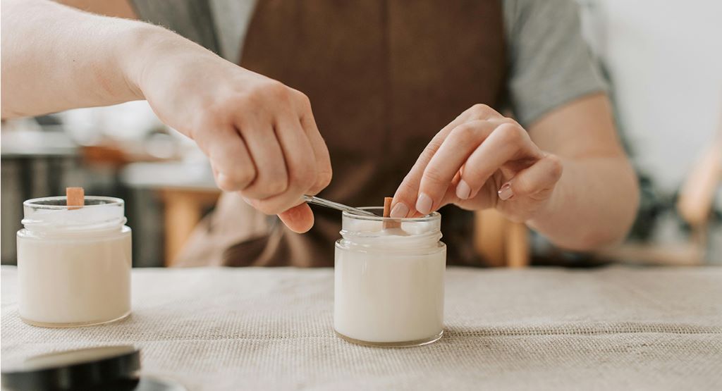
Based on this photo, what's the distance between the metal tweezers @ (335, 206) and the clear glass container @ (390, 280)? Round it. roughly 0.07 m
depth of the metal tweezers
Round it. I'd estimate 0.65 m.
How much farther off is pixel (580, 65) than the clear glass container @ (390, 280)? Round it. Roughly 0.32 m.
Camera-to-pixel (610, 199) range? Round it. The camera is 0.86 m from pixel (610, 199).
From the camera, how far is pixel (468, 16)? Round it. The camera is 0.93 m from pixel (468, 16).
